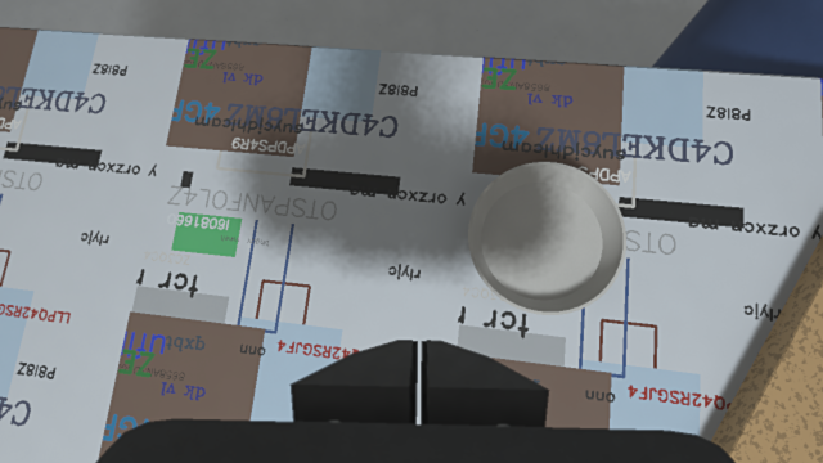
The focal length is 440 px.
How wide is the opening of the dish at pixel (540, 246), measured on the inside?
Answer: 2.5 inches
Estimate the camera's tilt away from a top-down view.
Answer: 11°
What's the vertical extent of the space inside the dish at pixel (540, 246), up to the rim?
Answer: 0.4 inches
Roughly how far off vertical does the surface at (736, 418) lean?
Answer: 0°
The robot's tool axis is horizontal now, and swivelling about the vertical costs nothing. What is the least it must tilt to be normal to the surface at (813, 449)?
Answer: 90°
